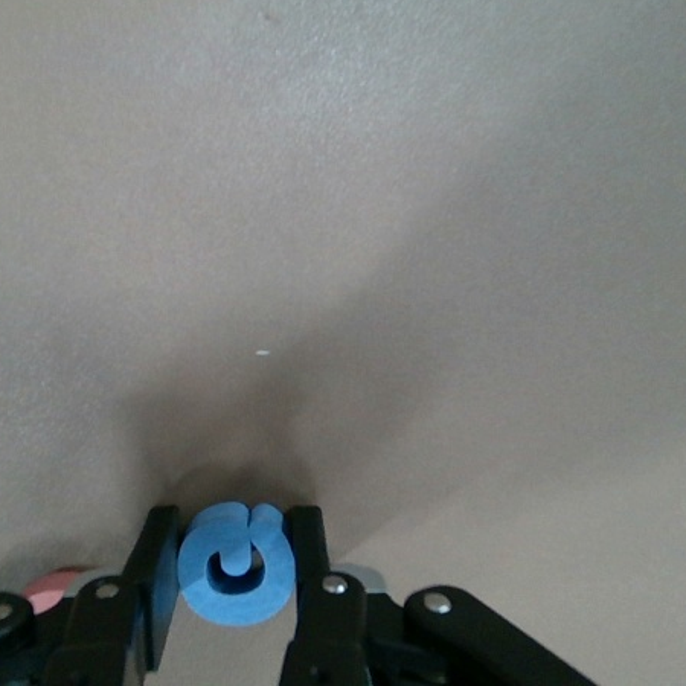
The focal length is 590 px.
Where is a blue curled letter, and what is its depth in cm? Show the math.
Pixel: (234, 587)
Endpoints: (237, 503), (237, 625)
Span in the image = 625 - 503 = 122 px
Actual span ≈ 2.9 cm
Depth = focal length · actual span / span in the image = 590 · 2.9 / 122 = 14.0 cm
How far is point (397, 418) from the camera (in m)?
0.15
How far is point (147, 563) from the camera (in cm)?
12.9
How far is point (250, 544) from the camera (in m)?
0.15
